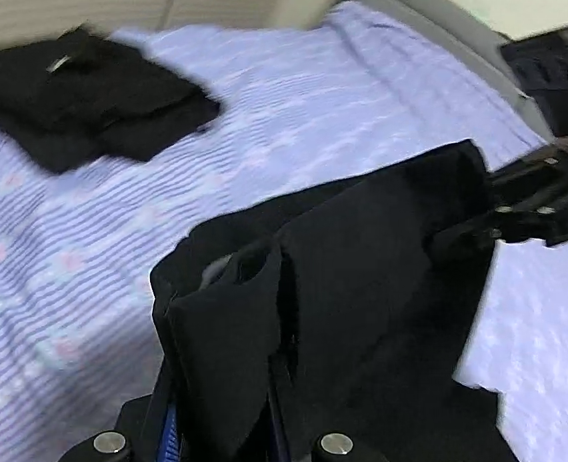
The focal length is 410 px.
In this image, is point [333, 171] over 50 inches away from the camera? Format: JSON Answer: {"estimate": false}
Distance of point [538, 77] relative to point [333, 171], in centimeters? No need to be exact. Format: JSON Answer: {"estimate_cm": 36}
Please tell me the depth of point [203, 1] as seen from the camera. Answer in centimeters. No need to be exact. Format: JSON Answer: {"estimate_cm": 163}
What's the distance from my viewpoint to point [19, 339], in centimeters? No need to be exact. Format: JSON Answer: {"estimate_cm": 21}
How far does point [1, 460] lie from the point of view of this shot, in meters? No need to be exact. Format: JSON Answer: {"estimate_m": 0.16}
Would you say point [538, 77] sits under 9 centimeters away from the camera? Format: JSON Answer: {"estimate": false}
